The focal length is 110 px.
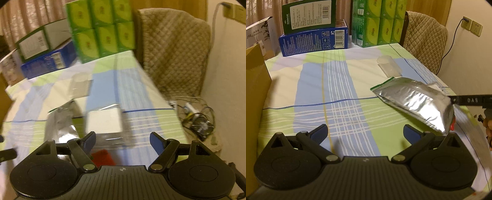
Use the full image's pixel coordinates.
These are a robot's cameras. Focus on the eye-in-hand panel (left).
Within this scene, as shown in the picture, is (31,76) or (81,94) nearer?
(81,94)

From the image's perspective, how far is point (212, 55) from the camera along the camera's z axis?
455 millimetres

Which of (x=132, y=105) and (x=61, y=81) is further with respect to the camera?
(x=61, y=81)

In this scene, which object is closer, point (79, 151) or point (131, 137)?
point (79, 151)

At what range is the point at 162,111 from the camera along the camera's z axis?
228 millimetres

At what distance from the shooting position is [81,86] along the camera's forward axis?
31.3 centimetres

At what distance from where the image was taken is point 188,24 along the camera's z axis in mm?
392

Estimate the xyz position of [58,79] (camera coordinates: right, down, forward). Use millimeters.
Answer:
(-234, -98, 365)

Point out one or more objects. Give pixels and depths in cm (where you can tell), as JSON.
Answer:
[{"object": "pouch", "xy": [61, 123]}, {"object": "white box", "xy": [104, 120], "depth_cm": 19.1}]

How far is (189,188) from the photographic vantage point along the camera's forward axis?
36 mm

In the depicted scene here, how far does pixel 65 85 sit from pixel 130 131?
0.853ft

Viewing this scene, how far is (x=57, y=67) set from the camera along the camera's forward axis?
1.357ft

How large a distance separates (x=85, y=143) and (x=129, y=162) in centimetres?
9.8

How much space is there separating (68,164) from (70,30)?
17.46 inches

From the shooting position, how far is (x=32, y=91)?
0.35 meters

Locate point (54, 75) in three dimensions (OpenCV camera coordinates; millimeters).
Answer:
(-280, -128, 400)

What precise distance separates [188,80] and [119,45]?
456 mm

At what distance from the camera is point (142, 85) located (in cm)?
28.7
